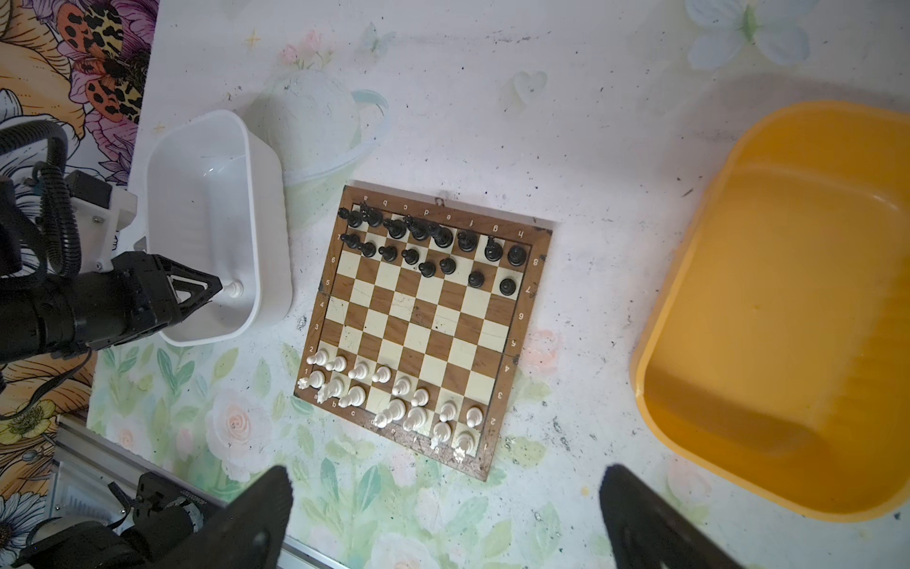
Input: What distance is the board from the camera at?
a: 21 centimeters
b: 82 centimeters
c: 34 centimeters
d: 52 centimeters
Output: c
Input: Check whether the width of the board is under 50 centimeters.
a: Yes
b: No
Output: a
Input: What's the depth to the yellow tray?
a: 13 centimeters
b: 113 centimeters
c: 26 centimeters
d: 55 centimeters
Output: c
